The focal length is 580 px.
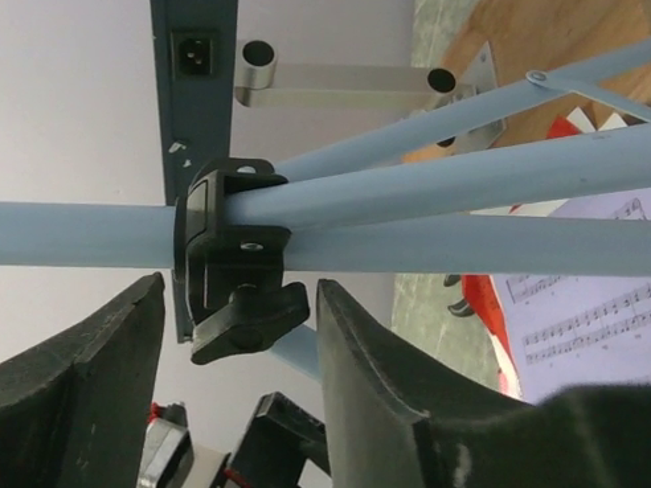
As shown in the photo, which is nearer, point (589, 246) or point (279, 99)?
point (589, 246)

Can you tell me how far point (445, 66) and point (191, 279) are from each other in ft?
1.92

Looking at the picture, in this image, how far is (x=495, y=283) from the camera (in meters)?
0.55

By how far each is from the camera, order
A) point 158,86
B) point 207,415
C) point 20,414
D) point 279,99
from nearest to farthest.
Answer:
point 20,414, point 158,86, point 279,99, point 207,415

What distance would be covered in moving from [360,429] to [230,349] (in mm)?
91

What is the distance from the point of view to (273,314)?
14.6 centimetres

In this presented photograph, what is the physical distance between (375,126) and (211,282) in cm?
72.8

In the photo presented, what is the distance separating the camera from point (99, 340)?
9.1 cm

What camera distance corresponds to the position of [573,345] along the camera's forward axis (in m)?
0.46

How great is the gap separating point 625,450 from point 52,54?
0.85 meters

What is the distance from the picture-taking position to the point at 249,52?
0.48 m

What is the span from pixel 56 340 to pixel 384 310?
32.52 inches

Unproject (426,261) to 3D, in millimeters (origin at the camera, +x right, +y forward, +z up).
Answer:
(30, 178, -5)

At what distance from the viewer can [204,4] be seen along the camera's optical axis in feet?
0.90

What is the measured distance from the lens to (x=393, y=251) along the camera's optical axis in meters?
0.17

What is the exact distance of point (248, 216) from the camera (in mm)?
147

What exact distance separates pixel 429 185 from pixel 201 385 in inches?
31.52

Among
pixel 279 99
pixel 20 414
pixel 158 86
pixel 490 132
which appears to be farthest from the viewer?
pixel 490 132

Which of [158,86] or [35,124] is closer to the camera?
[158,86]

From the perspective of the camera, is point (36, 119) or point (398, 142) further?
point (36, 119)

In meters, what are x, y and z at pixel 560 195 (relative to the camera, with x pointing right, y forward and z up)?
(0.052, 0.134, 0.011)

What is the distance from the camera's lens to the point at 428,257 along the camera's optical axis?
0.18m

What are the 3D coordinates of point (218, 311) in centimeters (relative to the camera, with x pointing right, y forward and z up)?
(-2.9, 15.3, -1.8)
